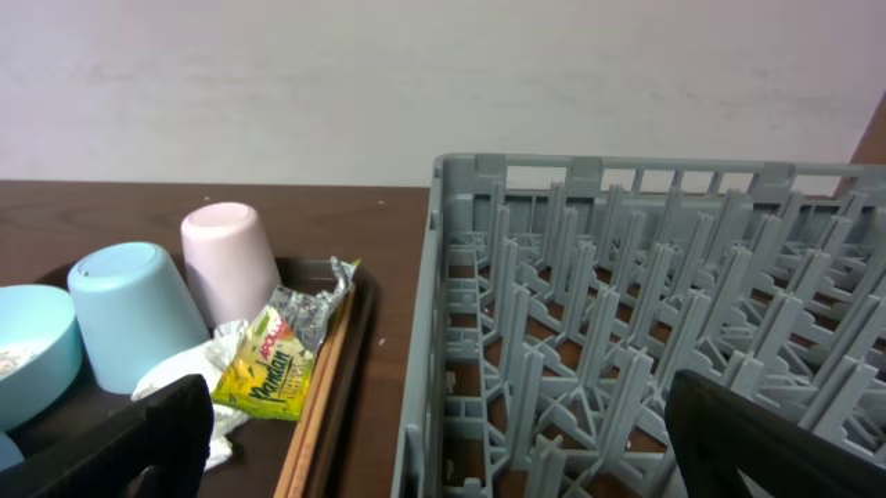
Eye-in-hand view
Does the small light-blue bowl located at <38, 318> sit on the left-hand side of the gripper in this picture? Yes
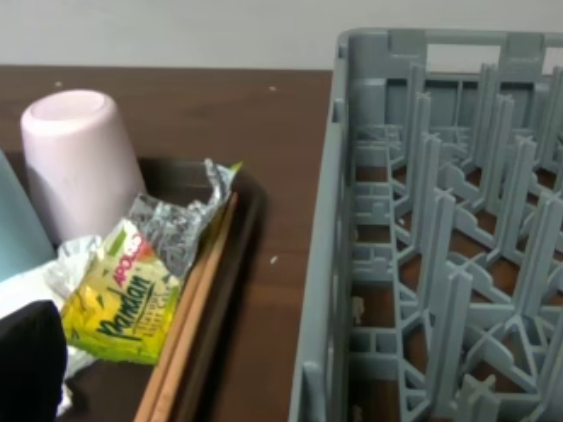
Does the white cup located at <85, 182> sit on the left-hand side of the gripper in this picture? Yes
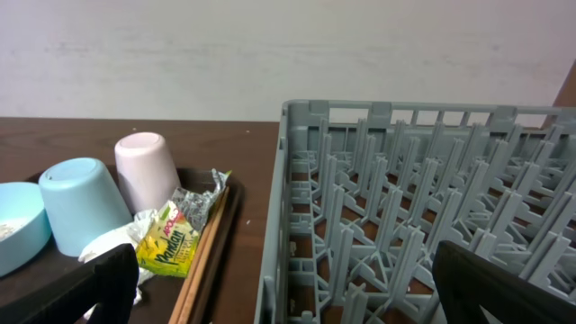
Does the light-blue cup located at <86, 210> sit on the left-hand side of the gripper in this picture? Yes
